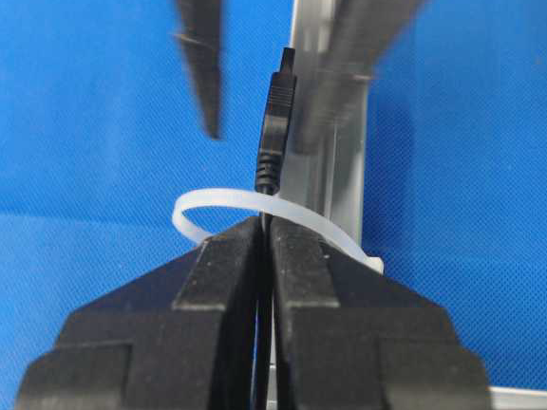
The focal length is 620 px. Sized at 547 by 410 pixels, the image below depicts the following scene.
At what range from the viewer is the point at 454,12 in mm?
265

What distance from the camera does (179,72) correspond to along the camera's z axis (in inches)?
10.05

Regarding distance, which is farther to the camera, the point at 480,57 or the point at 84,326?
the point at 480,57

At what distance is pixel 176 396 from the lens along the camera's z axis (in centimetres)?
6.8

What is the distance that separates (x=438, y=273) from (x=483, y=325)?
23 mm

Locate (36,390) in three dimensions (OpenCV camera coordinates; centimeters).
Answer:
(-2.7, 2.1, 6.9)

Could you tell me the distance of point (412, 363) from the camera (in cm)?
7.4

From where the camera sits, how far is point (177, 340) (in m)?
0.078

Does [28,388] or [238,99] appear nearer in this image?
[28,388]

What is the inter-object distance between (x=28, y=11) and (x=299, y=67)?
12.8 centimetres

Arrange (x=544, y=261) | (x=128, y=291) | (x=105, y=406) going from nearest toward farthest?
1. (x=105, y=406)
2. (x=128, y=291)
3. (x=544, y=261)

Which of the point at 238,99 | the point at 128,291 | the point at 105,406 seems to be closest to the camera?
the point at 105,406

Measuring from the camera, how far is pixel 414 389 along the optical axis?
0.070 metres

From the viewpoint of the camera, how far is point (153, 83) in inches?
9.98

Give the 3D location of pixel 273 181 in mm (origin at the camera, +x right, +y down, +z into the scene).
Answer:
(0, -6, 166)

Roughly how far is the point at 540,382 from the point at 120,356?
0.175 meters

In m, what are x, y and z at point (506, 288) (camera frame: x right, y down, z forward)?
(0.082, 0.029, 0.218)

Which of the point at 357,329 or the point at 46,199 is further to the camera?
the point at 46,199

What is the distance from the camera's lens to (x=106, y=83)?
0.254 metres

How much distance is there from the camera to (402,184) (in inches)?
9.23

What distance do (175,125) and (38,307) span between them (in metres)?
0.086

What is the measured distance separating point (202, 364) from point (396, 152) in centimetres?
18.0
